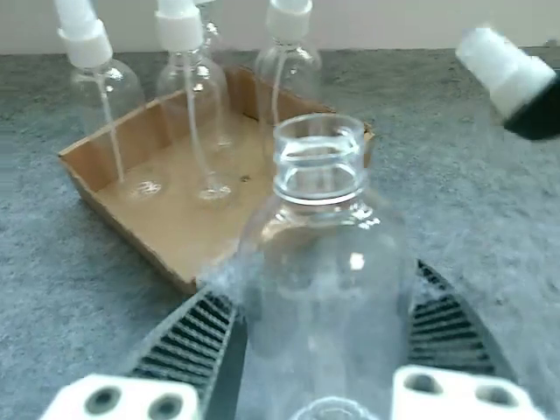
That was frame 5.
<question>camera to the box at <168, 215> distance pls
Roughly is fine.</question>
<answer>11 inches</answer>
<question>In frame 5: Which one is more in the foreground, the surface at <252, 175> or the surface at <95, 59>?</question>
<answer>The surface at <95, 59></answer>
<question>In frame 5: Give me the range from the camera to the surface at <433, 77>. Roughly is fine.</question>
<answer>15 inches</answer>
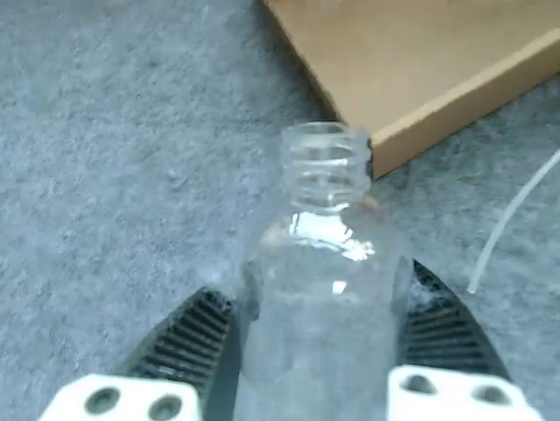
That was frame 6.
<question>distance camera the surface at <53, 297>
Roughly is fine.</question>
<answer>9 inches</answer>
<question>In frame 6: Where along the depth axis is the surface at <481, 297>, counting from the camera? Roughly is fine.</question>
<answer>7 inches</answer>
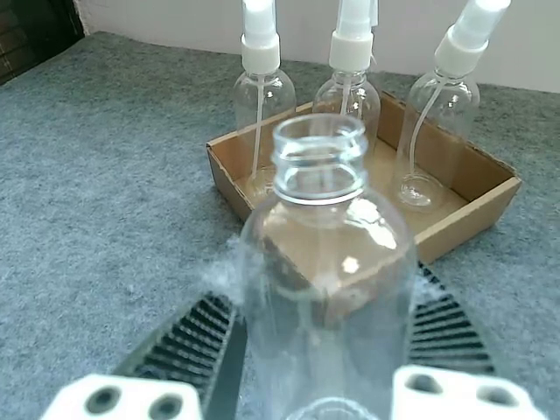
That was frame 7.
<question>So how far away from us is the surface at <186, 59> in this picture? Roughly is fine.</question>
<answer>19 inches</answer>
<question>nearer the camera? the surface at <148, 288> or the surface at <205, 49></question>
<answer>The surface at <148, 288></answer>
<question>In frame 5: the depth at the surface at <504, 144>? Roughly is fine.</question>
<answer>12 inches</answer>
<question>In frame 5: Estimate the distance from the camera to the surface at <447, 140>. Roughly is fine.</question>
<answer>13 inches</answer>
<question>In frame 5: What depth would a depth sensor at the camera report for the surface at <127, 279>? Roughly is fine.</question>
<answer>10 inches</answer>
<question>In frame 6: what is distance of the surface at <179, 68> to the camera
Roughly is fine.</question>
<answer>10 inches</answer>
